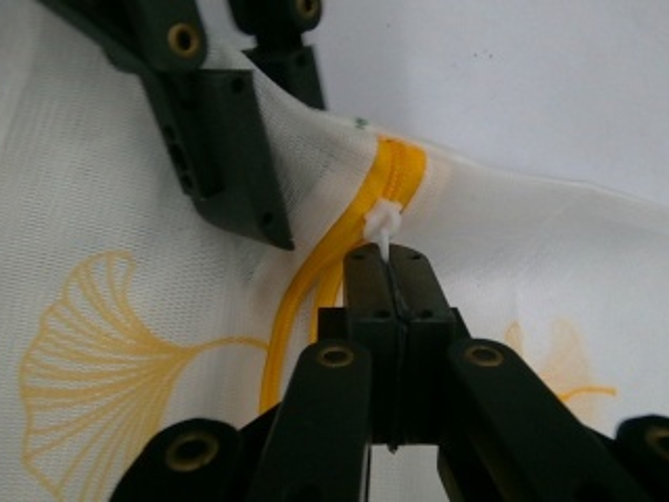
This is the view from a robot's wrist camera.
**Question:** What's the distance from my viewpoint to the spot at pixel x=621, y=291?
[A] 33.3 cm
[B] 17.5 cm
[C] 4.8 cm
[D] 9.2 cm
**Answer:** [B] 17.5 cm

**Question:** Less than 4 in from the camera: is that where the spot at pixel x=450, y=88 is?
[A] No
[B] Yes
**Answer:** [A] No

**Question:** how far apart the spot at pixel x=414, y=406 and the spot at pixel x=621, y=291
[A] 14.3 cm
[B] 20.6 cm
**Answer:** [A] 14.3 cm

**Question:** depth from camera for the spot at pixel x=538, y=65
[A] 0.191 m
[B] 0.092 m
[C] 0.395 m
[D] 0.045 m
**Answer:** [A] 0.191 m

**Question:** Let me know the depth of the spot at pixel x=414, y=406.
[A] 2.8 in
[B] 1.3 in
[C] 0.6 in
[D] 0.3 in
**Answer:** [A] 2.8 in

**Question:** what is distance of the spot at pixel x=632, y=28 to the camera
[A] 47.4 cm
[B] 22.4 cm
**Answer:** [B] 22.4 cm

